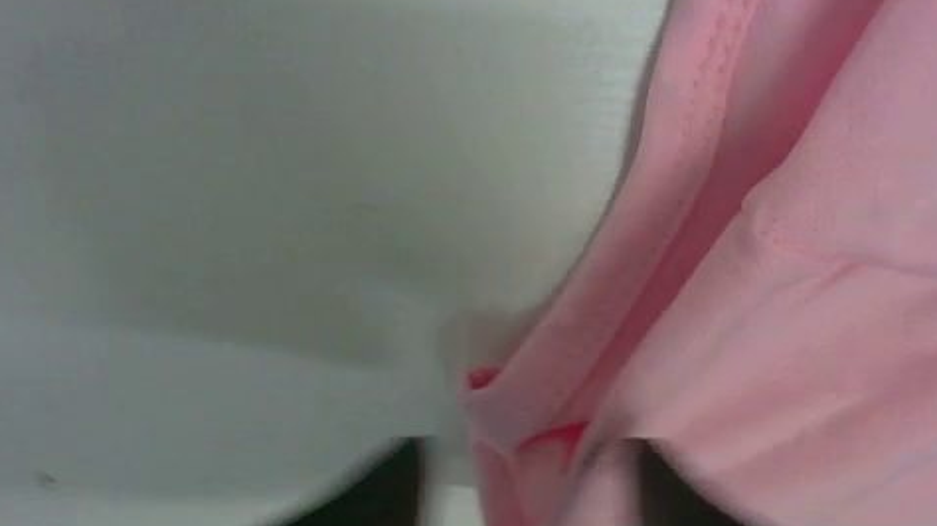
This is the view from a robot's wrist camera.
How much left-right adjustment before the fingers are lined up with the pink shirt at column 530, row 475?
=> Right by 3 mm.
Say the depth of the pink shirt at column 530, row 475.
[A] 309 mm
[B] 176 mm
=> B
